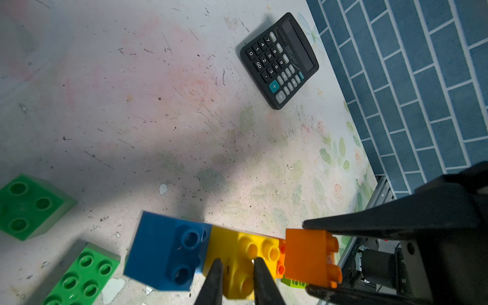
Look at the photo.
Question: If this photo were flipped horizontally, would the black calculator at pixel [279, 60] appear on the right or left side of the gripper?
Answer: Left.

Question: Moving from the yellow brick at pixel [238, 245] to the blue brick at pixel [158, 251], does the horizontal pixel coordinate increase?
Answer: No.

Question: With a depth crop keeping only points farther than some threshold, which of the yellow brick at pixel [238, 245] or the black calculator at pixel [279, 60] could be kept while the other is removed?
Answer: The black calculator.

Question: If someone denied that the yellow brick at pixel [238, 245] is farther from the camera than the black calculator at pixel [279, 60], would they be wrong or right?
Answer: Right.

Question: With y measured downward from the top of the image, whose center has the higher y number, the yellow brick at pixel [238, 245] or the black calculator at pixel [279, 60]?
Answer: The yellow brick.

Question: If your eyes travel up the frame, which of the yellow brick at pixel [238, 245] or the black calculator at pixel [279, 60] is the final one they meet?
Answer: The black calculator.

